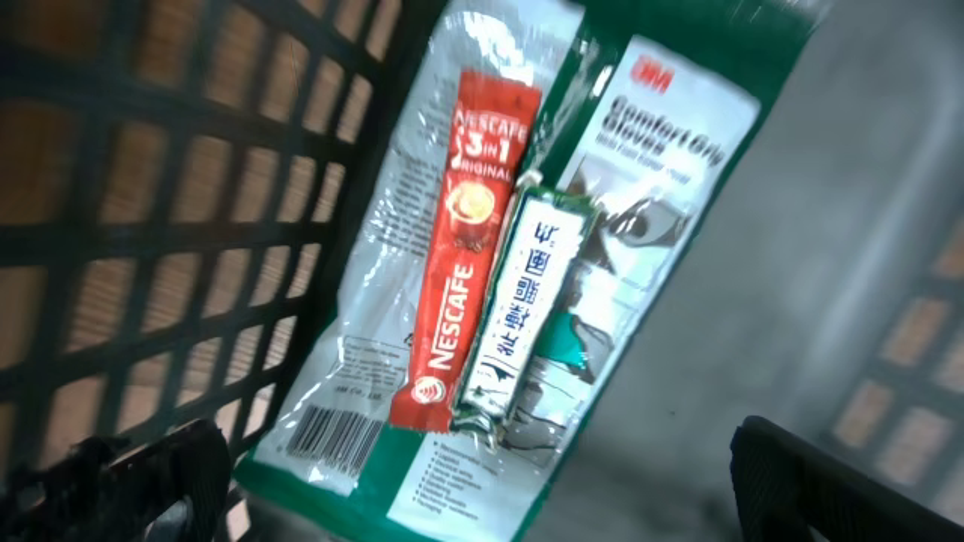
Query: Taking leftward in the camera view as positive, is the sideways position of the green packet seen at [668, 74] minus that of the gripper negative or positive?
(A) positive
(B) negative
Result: (B)
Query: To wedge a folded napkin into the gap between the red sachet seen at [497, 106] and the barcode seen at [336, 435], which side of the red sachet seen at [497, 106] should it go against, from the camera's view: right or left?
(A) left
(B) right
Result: (A)
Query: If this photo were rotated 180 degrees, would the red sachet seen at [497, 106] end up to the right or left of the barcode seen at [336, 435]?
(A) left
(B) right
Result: (A)
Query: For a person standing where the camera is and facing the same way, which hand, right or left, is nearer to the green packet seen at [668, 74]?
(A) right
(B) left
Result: (A)
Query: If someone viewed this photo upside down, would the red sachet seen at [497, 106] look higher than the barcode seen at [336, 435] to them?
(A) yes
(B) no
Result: (B)
